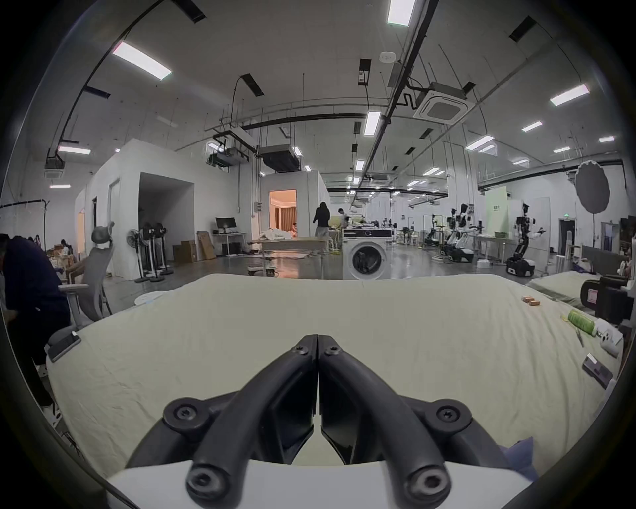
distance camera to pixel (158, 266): 3.986 m.
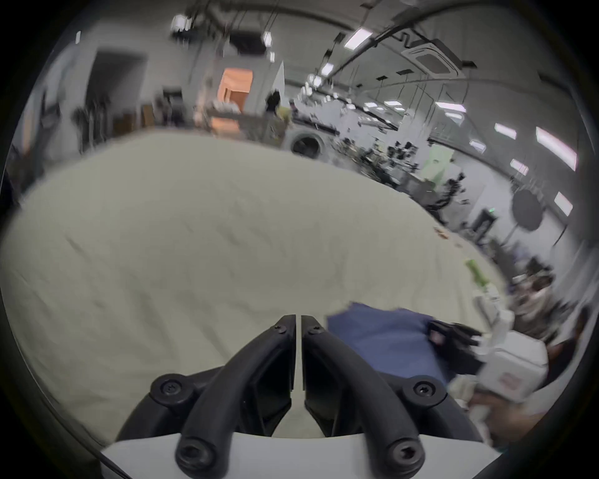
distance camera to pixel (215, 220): 0.275 m.
